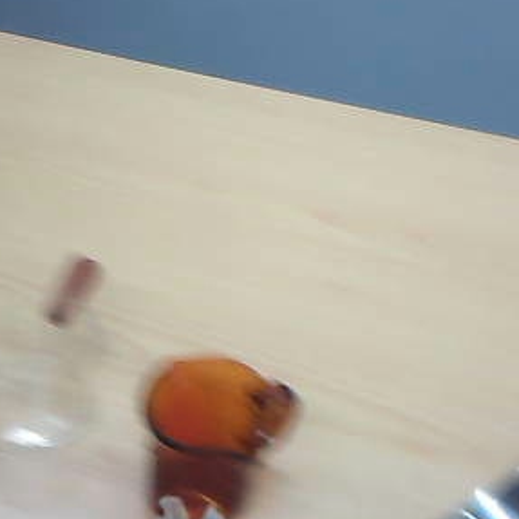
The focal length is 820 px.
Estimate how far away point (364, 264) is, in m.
0.56
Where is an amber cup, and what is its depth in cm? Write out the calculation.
Pixel: (214, 409)
Opposite edges: (173, 494), (241, 363)
Size in pixels = sqrt((241 - 173)^2 + (494 - 363)^2) = 148 px
True size ≈ 6.6 cm
Distance = focal length * true size / size in pixels = 820 * 6.6 / 148 = 36.6 cm
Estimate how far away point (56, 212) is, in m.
0.58
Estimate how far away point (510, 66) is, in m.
0.70
